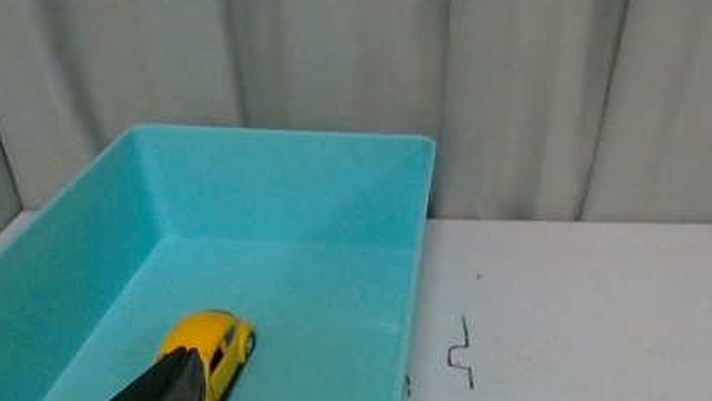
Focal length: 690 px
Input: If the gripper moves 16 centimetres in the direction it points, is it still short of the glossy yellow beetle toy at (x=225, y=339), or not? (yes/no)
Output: Yes.
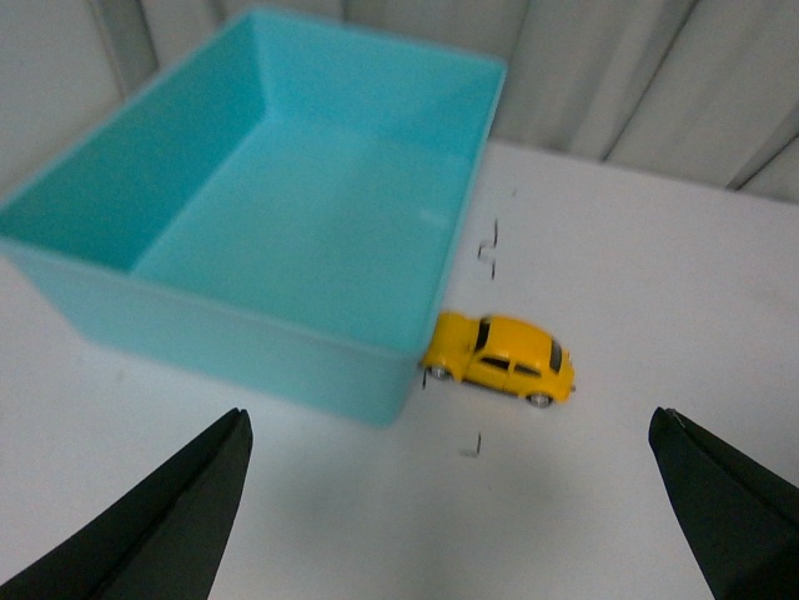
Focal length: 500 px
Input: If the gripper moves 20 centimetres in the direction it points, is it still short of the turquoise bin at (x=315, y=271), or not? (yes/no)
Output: Yes.
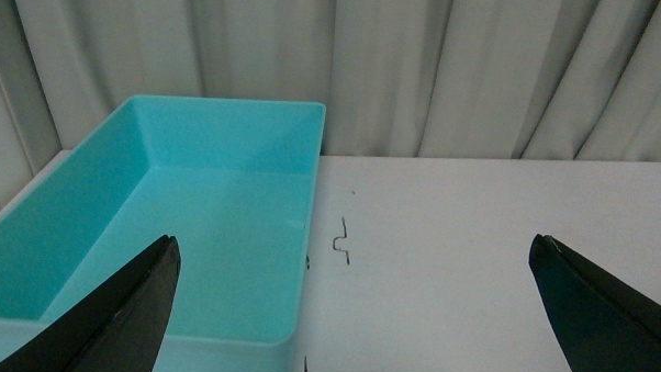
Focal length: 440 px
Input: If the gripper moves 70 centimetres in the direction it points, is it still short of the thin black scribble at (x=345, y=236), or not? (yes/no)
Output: No.
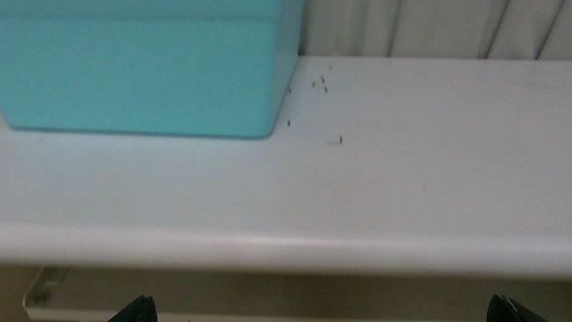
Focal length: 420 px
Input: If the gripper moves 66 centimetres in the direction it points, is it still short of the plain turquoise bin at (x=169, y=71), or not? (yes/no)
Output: No.
